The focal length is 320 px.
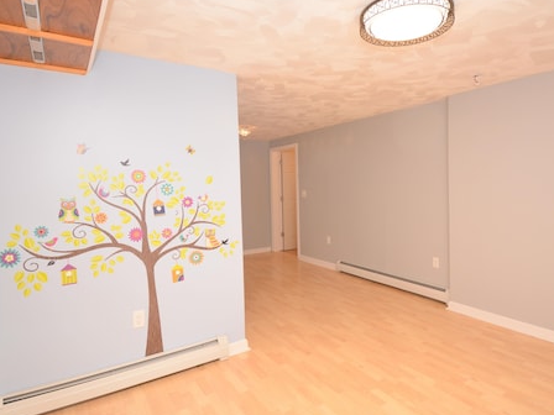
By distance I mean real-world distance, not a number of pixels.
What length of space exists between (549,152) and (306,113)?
2.55 metres

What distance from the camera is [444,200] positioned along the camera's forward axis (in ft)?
11.2

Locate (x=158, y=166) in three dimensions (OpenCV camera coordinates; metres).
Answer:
(-0.82, -0.30, 2.40)

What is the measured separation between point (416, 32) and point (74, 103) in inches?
81.8

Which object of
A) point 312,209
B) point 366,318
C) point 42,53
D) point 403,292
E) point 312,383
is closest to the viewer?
point 42,53

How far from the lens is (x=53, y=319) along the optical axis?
2199 mm

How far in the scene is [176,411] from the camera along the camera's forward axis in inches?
81.8

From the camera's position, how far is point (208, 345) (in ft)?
8.57

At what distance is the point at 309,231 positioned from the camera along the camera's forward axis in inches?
223

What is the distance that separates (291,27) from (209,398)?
90.8 inches

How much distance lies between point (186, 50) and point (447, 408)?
275cm

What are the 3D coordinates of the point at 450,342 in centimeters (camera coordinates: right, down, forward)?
(148, 114, 264)

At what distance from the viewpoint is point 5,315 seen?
2.10m

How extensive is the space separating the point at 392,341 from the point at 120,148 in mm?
2589

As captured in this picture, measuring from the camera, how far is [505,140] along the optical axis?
2.74 meters

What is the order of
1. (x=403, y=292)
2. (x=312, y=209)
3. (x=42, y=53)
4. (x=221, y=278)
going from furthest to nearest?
(x=312, y=209) > (x=403, y=292) > (x=221, y=278) > (x=42, y=53)

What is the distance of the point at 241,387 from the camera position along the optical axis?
89.2 inches

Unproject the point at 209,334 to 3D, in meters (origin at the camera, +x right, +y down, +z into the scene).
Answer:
(-0.49, 0.97, 2.64)

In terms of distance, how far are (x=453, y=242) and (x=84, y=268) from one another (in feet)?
10.7

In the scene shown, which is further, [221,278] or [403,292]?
[403,292]

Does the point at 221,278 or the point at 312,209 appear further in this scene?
the point at 312,209

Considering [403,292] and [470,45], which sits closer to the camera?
[470,45]

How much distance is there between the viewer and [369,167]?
436cm
